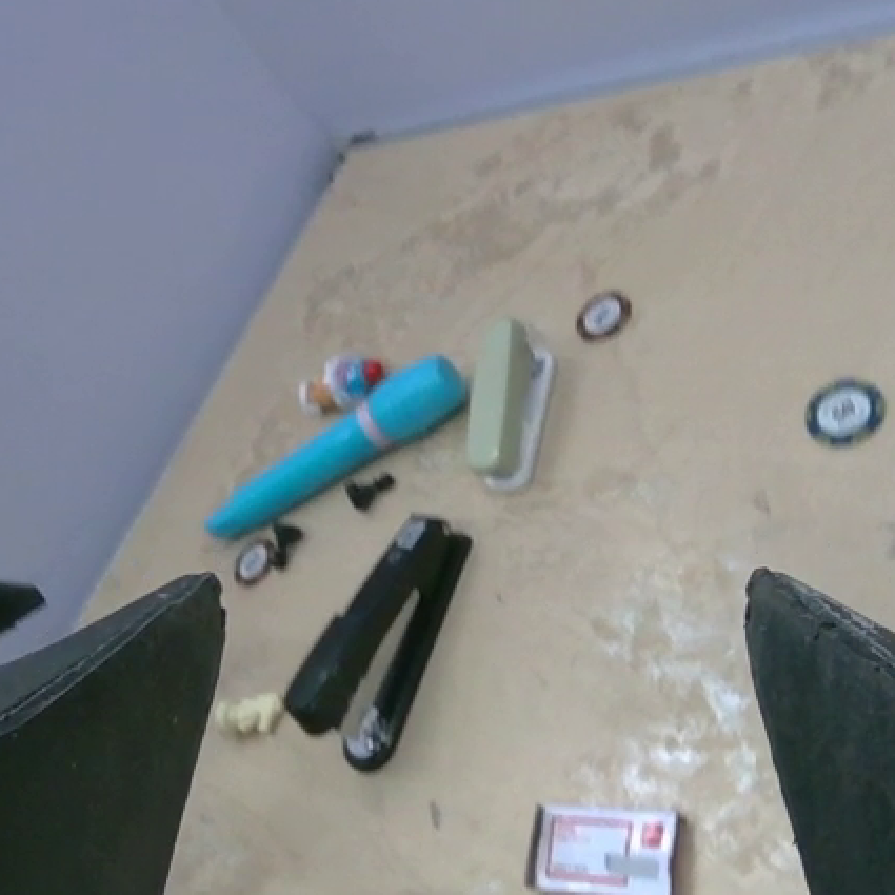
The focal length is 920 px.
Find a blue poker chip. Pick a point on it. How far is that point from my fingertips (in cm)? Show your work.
Where the fingertips would meet: pixel (474, 644), depth ≈ 14.8 cm
Blue poker chip: pixel (845, 415), depth ≈ 47.4 cm
Forward = object depth - fingertip depth = 47.4 - 14.8 = 32.6 cm
Right of the fingertips ≈ 18.8 cm
Down from the fingertips ≈ -6.1 cm
Straight-line distance = √(forward² + right² + down²) = √(32.6² + 18.8² + (-6.1)²) = 38.1 cm
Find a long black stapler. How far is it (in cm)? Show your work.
Position in the image: (415, 573)
Opposite edges: (334, 729), (458, 534)
Apparent span = √((458 - 334)² + (729 - 534)²) = 231 px
Physical span ≈ 14.2 cm
Distance = focal length × physical span / apparent span = 920 × 14.2 / 231 = 56.6 cm
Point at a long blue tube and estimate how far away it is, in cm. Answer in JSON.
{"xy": [422, 394], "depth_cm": 61.8}
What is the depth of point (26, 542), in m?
0.799
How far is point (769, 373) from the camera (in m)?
0.516
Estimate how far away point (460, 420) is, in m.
0.637
